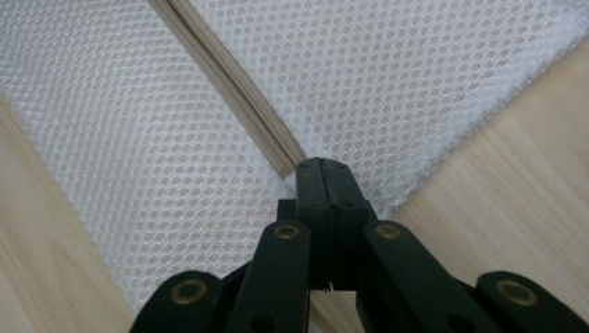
**Question:** Distance of pixel (314, 40) from the lens? No need to be exact.
**Answer:** 12 cm

**Question:** Camera distance of pixel (64, 99)? No need to be exact.
**Answer:** 13 cm

**Question:** Checking: how far is pixel (346, 140) from my camera right now? No need to be exact.
**Answer:** 11 cm

**Question:** What distance separates pixel (85, 286) from pixel (236, 79)? No need to be exact.
**Answer:** 10 cm

